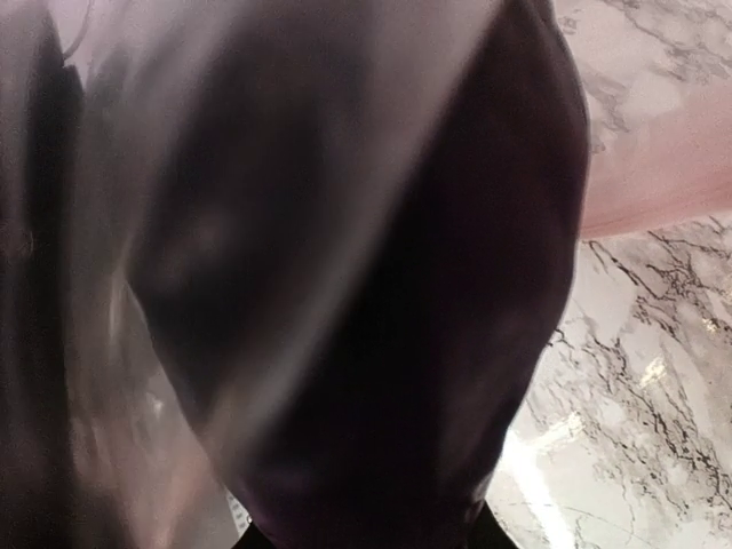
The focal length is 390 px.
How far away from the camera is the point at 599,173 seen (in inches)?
6.09

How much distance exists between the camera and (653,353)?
12.7cm

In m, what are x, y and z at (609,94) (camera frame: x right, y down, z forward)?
(0.123, -0.086, 0.152)

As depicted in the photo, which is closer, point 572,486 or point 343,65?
point 343,65

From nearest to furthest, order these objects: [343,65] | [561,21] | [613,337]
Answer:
[343,65] → [613,337] → [561,21]

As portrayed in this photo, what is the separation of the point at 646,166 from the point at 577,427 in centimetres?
11.9

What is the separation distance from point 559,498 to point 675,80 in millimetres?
201

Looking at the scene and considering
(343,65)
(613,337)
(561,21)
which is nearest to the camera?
(343,65)

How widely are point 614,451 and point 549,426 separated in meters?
0.034

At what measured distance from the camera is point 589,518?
13.0 cm

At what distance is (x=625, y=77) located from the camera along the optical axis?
0.145 metres

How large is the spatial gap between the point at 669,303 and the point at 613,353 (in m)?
0.032

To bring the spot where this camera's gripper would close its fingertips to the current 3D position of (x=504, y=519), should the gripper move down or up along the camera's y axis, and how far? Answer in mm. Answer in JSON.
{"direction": "down", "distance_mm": 71}

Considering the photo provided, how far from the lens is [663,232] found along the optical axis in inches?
5.13

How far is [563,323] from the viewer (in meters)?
0.160

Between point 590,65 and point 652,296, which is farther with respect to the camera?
point 590,65

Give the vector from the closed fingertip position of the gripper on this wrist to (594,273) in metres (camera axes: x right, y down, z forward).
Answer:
(0.104, -0.051, 0.059)

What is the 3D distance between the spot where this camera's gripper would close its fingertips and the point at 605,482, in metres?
0.119

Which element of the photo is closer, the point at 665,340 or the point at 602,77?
the point at 665,340

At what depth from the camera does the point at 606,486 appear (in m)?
0.129

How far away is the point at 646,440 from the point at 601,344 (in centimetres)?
4.7

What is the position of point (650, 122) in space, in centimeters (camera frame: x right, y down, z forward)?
(13.4, -6.8, 13.6)

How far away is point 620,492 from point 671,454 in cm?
2.8

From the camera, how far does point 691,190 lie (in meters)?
0.122

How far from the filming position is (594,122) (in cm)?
15.7

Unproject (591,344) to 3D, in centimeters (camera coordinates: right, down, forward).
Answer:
(10.2, 3.2, 14.9)
